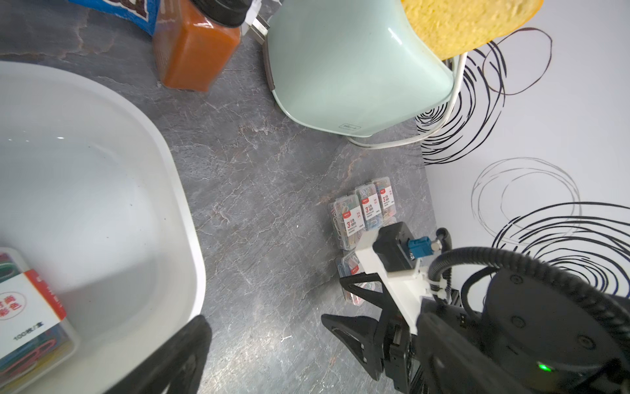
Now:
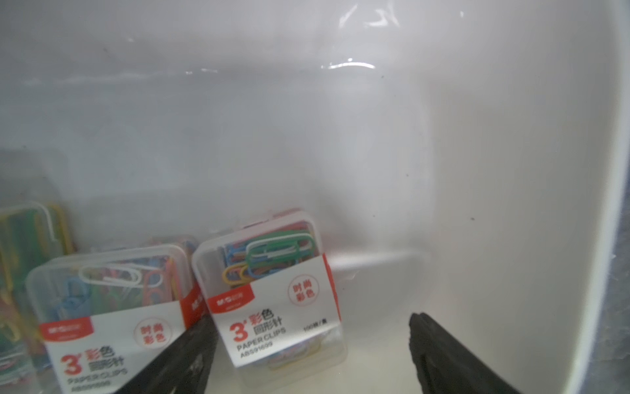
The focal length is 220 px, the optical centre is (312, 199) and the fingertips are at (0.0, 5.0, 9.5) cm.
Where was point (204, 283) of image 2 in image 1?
out of view
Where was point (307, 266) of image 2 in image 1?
[6, 285]
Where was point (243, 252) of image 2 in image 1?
out of view
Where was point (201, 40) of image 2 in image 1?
out of view
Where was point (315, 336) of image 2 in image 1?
[31, 340]
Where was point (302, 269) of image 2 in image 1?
[0, 289]
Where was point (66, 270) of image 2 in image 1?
out of view
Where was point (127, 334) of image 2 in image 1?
out of view
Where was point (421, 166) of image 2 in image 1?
[137, 198]
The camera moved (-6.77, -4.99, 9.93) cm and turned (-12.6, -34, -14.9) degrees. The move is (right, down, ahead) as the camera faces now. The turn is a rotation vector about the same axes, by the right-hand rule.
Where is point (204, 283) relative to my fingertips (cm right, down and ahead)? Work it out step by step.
Same point in image 1: out of view, so can't triangulate
Depth by eye ≈ 8.8 cm
Right of the camera ≈ -4.3 cm
Down from the camera ≈ 3.2 cm
Offset = (right, down, depth) - fingertips = (-4.3, 3.2, 8.8) - (0.0, 5.0, 9.5) = (-4.3, -1.8, -0.7) cm
Would closing now pinch that exact spot? no
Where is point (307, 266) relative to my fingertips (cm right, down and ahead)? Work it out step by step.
Same point in image 1: (6, 285)
Lens distortion: small
Corrected for the turn = (6, 285) rotated by (12.6, 34, 14.9) degrees = (231, 175)
Disparity in y = 175 - 266 = -91 px
Pixels from centre = 175 - 199 = -24 px
Depth = (focal length * move down - pixels from centre * move ahead) / disparity = (220 * (-4.99) - (-24) * 9.93) / (-91) = (-1097.8 - (-238.32)) / (-91) = -859.48 / (-91) = 9.4 cm
Right of the camera ≈ -0.2 cm
Down from the camera ≈ 2.7 cm
Offset = (right, down, depth) - fingertips = (-0.2, 2.7, 9.4) - (0.0, 5.0, 9.5) = (-0.2, -2.3, -0.1) cm
Would closing now pinch that exact spot? no
